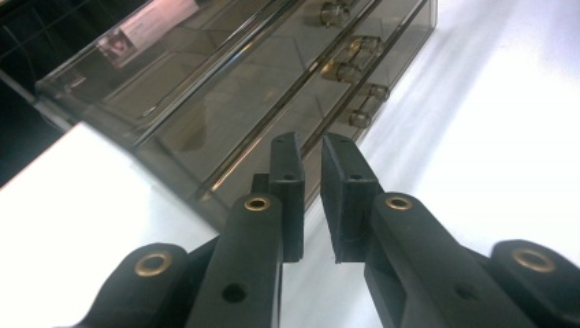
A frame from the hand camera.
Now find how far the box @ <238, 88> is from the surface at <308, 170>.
0.069 metres
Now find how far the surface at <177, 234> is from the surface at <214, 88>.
0.133 metres
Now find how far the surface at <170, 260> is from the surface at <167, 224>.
0.165 metres
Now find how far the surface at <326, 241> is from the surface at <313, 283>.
0.024 metres
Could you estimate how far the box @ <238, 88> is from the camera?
0.118 metres
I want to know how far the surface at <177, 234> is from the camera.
0.203 metres
